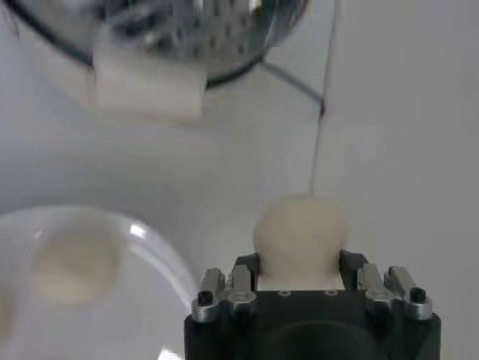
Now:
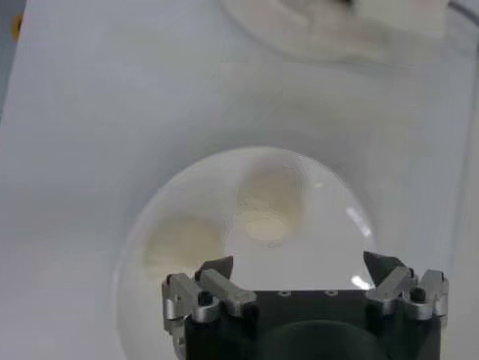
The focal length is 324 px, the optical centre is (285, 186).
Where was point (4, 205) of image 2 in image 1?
out of view
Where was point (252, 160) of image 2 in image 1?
[53, 221]
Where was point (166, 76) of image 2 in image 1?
out of view
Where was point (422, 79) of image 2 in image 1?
[258, 140]
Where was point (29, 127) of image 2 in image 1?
out of view
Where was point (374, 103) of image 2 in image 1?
[207, 162]
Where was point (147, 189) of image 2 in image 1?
out of view
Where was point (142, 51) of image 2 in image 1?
out of view
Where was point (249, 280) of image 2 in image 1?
[48, 349]
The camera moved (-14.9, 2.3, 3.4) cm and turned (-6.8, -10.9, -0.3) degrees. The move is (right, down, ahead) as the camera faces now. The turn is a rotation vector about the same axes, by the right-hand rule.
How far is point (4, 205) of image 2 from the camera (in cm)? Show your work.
Match in image 1: out of view, so can't triangulate
Estimated depth ≈ 30.6 cm
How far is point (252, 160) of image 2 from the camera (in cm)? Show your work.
Match in image 1: (53, 221)
Lens distortion: small
Without the rotation = (53, 221) rotated by (6.8, 10.9, 0.3) degrees = (137, 180)
Shift in x = 137 - 252 = -115 px
Pixels from centre = 137 - 285 = -148 px
Depth = (focal length · move right - pixels from centre · move ahead) / shift = (324 · (-14.9) - (-148) · 3.4) / (-115) = (-4827.6 - (-503.2)) / (-115) = -4324.4 / (-115) = 37.6 cm
